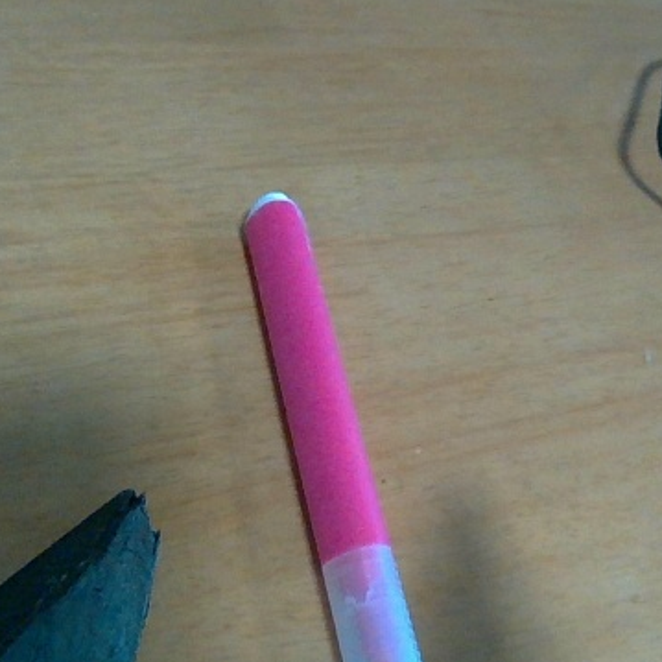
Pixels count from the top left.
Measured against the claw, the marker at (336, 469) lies left.
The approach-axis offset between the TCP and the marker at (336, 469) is 1.8 in.
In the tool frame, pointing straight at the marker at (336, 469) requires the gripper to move down.
